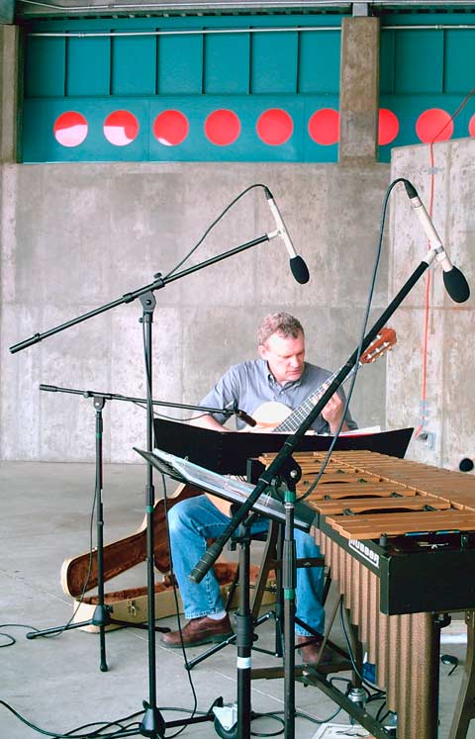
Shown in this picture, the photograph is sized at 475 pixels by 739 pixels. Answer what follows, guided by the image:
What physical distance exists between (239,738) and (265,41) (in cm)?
881

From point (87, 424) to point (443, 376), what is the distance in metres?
4.06

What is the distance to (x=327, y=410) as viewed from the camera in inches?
171

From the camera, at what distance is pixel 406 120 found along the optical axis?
32.8ft

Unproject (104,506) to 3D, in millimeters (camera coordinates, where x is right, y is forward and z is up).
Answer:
(-1047, 7520, -1074)

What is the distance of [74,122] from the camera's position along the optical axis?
10414mm

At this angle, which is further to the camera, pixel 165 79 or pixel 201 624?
pixel 165 79

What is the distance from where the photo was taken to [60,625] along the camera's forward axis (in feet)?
14.6

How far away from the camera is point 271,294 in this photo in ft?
32.0

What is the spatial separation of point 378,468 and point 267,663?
1.09m

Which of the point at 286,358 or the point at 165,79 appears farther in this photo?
the point at 165,79

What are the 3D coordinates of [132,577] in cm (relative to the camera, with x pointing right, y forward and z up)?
(-60, 543, -118)

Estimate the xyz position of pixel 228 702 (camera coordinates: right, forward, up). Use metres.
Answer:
(-0.03, 3.55, -1.24)

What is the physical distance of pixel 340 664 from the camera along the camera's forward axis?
142 inches

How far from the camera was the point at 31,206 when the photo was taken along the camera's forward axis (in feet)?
33.0

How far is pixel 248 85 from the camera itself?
33.5ft

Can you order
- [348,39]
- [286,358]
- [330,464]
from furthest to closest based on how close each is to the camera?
1. [348,39]
2. [286,358]
3. [330,464]

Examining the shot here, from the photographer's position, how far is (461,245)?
7422 mm

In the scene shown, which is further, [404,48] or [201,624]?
[404,48]

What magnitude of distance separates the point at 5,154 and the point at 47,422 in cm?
290

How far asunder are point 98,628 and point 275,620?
0.82 m

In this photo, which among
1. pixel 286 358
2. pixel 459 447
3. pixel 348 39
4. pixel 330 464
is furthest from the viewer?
pixel 348 39

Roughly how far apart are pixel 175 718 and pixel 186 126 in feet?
25.8
